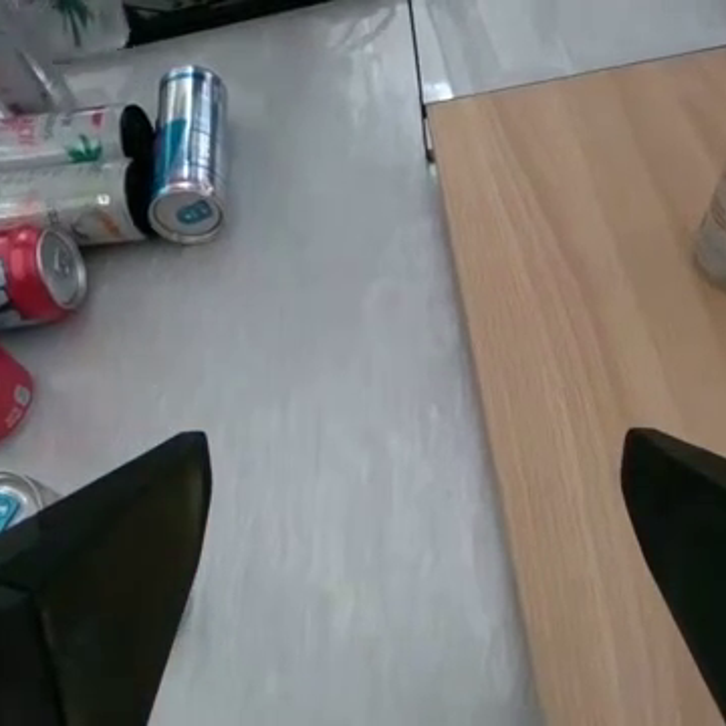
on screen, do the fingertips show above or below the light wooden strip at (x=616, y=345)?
Below.
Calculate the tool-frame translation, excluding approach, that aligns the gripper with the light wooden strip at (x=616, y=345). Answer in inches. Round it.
Right 5 in, down 2 in.
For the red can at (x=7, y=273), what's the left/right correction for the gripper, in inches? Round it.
Left 9 in.
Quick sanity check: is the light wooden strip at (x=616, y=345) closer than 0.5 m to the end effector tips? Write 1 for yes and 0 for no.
1
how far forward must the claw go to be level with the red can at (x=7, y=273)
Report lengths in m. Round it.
0.31 m.
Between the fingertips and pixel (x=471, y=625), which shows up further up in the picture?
The fingertips.
